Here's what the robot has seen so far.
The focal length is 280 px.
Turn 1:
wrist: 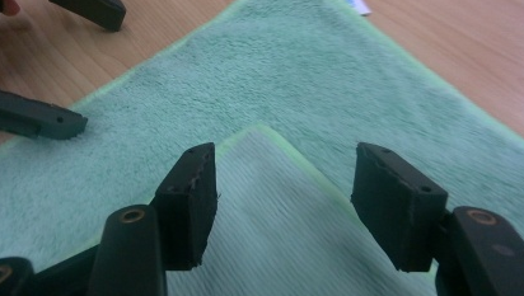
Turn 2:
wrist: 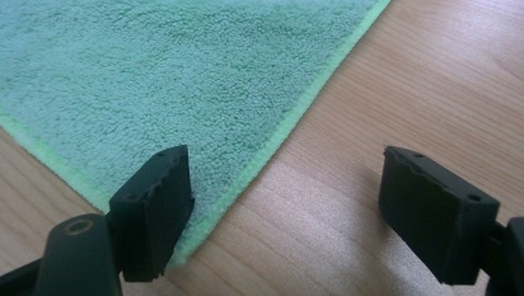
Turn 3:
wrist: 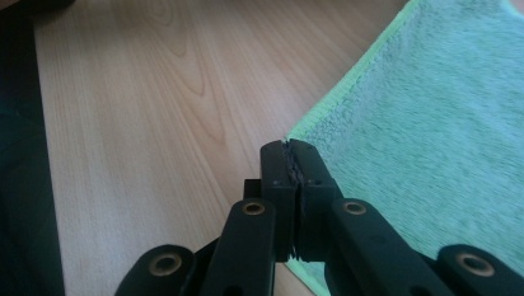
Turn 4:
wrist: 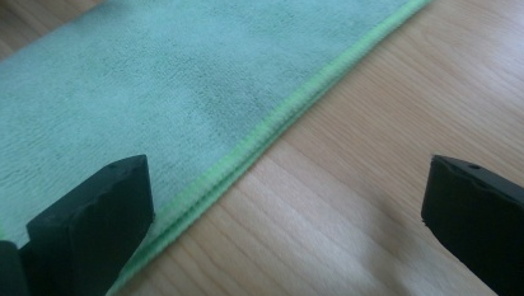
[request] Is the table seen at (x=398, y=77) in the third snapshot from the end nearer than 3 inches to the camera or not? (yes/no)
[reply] No.
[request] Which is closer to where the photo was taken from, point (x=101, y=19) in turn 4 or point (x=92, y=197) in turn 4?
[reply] point (x=92, y=197) in turn 4
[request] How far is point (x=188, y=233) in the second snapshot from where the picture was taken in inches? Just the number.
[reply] 4.0
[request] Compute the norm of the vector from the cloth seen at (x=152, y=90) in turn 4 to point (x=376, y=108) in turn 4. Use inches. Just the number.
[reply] 4.2
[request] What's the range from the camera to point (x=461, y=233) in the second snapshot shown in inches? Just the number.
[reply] 2.4
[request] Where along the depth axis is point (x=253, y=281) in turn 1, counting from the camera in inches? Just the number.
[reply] 4.7
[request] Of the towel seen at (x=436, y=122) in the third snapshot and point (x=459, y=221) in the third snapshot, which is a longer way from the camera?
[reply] towel seen at (x=436, y=122) in the third snapshot
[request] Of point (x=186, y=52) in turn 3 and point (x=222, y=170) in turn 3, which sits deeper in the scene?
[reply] point (x=186, y=52) in turn 3
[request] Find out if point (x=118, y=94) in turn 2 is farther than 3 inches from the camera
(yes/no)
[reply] Yes.
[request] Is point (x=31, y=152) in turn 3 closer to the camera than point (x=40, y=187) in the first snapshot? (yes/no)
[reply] No.
